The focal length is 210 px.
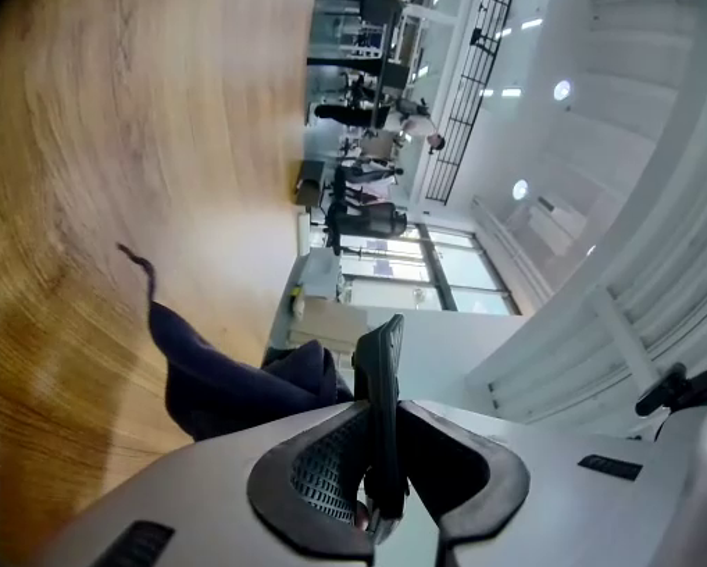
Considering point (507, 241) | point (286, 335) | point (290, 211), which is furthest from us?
point (507, 241)

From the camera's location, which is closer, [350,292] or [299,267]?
[299,267]

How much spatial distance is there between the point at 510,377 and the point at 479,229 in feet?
16.748

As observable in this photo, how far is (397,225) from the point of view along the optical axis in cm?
211.4

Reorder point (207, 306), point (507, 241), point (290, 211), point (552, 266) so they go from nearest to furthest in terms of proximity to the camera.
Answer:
point (207, 306), point (290, 211), point (552, 266), point (507, 241)

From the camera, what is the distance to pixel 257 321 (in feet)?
1.610

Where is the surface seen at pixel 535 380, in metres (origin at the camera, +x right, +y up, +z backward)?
(1.830, -0.976, -1.540)

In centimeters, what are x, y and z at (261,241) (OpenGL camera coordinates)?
(-21.6, 10.0, -48.0)

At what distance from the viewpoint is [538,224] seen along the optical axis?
3908 mm

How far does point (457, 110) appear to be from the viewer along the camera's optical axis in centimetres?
418.4

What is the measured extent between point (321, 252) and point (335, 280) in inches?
26.72

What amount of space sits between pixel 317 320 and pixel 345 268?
1792 mm

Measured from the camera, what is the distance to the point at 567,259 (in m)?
3.045

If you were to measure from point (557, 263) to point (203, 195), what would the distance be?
548.4 centimetres

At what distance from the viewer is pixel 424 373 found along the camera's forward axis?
249.7cm

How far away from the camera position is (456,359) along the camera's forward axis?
2.646 meters

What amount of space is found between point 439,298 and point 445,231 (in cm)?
278.8

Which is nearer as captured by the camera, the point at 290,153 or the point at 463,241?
the point at 290,153

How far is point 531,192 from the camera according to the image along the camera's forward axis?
13.546 feet

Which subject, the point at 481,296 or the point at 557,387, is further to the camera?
the point at 481,296

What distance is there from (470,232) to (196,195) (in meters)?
6.942

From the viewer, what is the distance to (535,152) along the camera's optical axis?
406.2 centimetres

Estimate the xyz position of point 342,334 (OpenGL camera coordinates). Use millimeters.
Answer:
(-145, -633, -2584)
